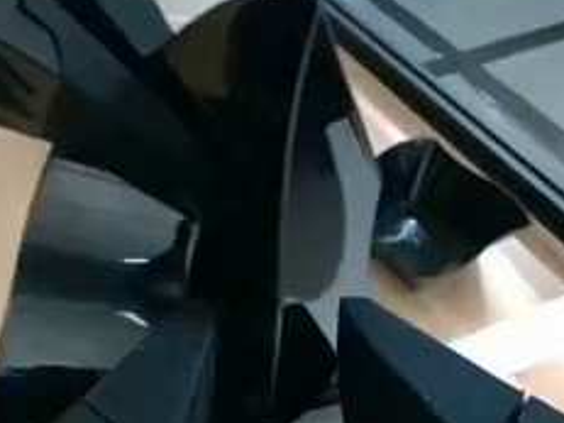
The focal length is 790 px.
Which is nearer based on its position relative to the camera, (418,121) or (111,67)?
(111,67)

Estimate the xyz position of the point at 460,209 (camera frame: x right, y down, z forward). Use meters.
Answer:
(0.101, -0.002, 0.466)

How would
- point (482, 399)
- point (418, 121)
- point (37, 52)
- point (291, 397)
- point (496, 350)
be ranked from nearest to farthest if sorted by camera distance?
point (482, 399) < point (291, 397) < point (37, 52) < point (496, 350) < point (418, 121)

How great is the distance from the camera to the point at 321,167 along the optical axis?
4.93 inches

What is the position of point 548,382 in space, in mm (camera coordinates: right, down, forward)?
(131, 85, 407)

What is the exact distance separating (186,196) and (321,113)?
0.04 metres

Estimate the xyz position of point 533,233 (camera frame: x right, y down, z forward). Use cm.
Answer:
(14.8, 1.3, 48.4)

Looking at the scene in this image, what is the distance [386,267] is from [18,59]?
1.093 feet

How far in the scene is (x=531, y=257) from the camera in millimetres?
469

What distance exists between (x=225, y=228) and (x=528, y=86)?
2.11 meters

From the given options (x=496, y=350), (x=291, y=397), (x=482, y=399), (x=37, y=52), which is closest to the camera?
(x=482, y=399)

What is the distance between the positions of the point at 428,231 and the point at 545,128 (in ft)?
5.38

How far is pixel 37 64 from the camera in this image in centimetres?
14.0

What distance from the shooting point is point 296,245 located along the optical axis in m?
0.12

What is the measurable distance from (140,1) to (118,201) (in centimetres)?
4.0

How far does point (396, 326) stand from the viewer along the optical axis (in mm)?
96

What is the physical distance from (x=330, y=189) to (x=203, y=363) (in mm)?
50

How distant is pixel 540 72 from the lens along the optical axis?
217.8 centimetres

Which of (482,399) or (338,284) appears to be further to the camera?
(338,284)

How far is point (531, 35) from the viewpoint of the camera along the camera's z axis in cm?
230.8

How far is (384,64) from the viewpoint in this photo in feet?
1.90

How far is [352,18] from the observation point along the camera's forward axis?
61.1cm
